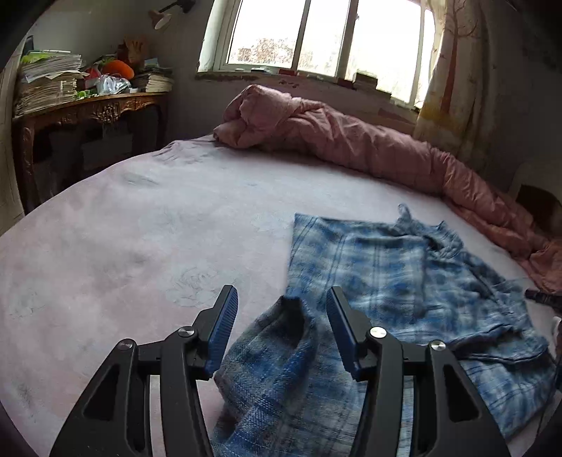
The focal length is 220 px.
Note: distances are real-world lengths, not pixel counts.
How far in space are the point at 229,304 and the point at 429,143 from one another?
3.463 feet

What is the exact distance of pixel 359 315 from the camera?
87mm

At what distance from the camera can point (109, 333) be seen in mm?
120

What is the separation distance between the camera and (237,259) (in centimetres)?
23.6

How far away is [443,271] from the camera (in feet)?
0.91

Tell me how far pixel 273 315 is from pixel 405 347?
0.09 metres

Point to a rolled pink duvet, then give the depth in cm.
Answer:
(351, 144), 68.3 cm

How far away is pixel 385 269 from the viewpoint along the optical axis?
0.26m

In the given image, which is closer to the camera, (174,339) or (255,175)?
(174,339)

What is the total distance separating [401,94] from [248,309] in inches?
53.11

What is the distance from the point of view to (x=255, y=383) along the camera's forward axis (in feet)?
0.33

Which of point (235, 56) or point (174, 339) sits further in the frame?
point (235, 56)

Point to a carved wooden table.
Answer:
(88,113)

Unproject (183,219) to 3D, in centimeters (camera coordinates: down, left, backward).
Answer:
(-2.2, 13.4, -28.1)

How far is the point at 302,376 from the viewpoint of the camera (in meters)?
0.10

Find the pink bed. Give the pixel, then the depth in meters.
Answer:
(141,229), 0.242 meters

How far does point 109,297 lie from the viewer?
0.486 feet

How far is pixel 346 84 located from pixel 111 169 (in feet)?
3.42

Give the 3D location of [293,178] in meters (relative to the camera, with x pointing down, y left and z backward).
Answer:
(-0.137, -0.034, -0.509)

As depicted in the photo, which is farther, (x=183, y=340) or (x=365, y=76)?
(x=365, y=76)
